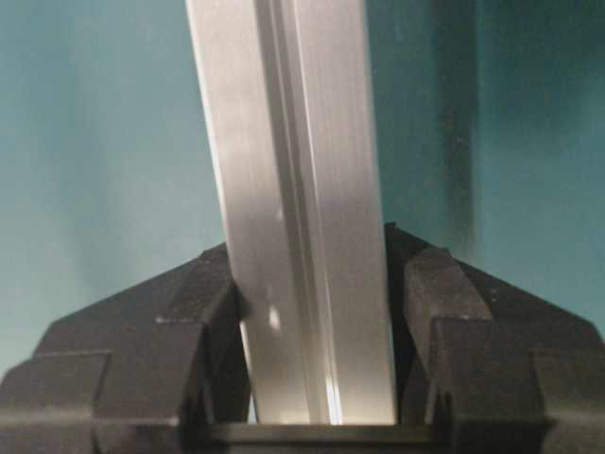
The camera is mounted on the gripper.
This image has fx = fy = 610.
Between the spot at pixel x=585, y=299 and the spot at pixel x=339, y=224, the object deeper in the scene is the spot at pixel x=585, y=299.
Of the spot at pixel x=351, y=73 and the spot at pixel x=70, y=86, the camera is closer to the spot at pixel x=351, y=73.
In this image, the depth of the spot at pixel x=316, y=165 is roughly 109mm.
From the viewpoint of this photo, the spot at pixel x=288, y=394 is 123mm away.
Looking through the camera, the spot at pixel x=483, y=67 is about 170mm away.
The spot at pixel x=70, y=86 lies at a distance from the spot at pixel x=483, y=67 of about 121mm.
